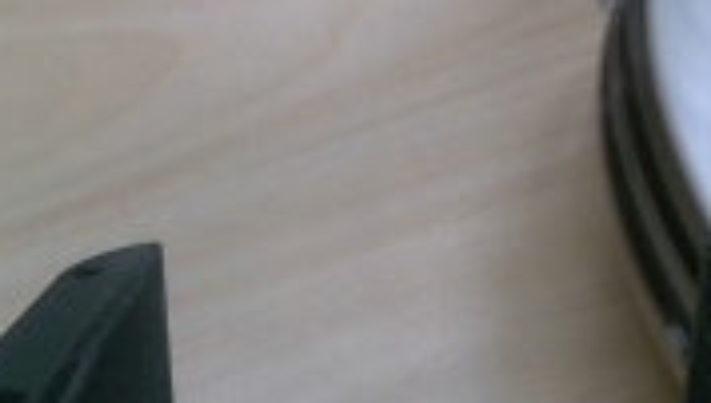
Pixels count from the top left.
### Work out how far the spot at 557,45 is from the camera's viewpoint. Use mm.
193 millimeters.

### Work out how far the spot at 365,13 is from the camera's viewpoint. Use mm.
193 millimeters.

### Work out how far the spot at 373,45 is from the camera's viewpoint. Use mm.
188 millimeters.

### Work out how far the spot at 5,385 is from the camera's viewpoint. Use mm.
70 millimeters.

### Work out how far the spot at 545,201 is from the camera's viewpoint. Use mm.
169 millimeters.

